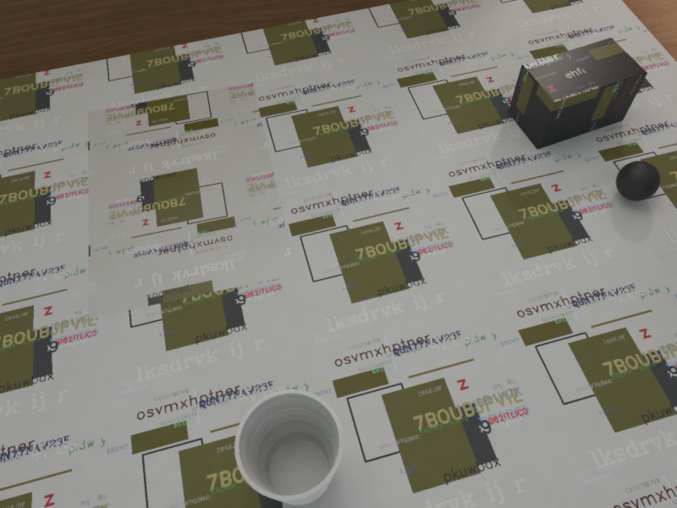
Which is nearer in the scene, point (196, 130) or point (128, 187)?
point (128, 187)

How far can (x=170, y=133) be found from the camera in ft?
2.36

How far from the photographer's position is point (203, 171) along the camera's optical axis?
0.68 m

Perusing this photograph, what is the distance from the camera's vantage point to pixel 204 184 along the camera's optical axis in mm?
673

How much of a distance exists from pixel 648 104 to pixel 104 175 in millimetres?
660

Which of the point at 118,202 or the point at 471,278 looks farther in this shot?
the point at 118,202

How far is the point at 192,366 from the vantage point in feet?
1.82

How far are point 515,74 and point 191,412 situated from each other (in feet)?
1.86

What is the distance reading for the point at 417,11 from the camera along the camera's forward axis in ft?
2.74

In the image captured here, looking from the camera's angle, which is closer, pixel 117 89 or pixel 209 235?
pixel 209 235

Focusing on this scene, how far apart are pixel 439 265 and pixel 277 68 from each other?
359mm

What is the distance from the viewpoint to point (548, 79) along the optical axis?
646 millimetres

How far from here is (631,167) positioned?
0.62 meters

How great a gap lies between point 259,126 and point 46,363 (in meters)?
0.35

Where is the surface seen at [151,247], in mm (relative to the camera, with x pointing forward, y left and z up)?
(629, 199, 7)

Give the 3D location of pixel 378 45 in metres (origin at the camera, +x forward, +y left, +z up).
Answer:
(0.797, -0.054, 0.282)

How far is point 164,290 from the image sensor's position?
1.967ft
